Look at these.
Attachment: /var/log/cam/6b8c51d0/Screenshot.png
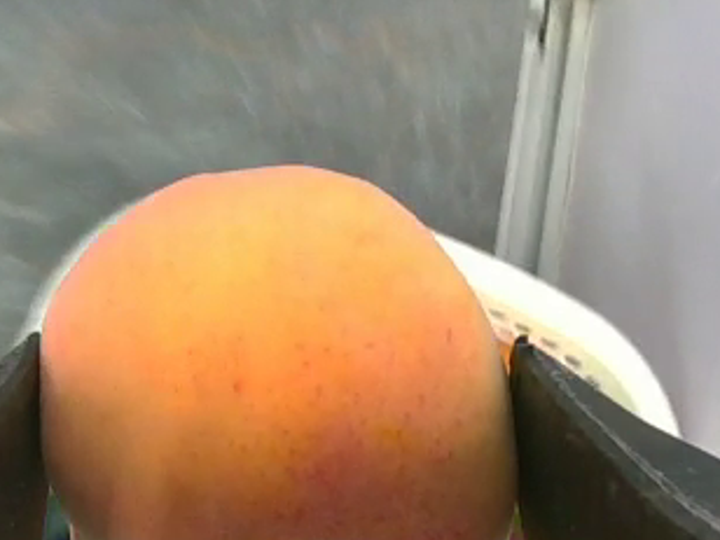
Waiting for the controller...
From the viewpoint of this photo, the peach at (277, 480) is 0.110 m away.
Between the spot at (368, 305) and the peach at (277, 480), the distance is 0.025 m.
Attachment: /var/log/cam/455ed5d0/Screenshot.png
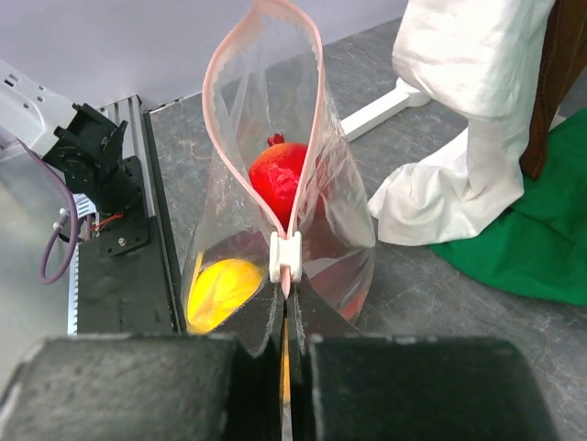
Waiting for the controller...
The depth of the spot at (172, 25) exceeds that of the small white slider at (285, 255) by 0.558 m.
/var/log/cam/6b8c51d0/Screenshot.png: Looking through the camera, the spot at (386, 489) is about 0.114 m away.
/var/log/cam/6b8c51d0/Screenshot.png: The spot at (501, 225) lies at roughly 0.444 m from the camera.
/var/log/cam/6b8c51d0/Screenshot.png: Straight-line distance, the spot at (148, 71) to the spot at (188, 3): 0.038 m.
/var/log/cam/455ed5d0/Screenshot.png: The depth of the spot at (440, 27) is 0.217 m.
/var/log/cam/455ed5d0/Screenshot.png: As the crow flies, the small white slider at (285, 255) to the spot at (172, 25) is 0.714 m.
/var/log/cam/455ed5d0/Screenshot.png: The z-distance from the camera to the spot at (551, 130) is 0.430 m.
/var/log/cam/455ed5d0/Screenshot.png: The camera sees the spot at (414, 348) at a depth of 0.033 m.
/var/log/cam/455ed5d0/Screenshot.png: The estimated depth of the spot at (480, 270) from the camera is 0.368 m.
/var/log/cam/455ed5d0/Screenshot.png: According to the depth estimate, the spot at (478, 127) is 0.332 m from the camera.
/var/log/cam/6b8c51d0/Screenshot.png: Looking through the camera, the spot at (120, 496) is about 0.114 m away.
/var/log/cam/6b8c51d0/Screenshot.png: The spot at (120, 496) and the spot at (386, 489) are 0.033 m apart.
